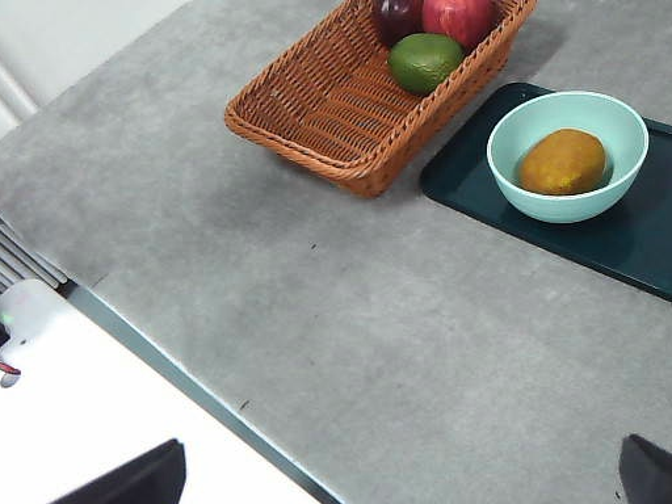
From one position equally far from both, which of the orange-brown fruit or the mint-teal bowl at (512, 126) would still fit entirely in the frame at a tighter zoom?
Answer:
the orange-brown fruit
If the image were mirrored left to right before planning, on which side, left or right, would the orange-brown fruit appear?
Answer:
left
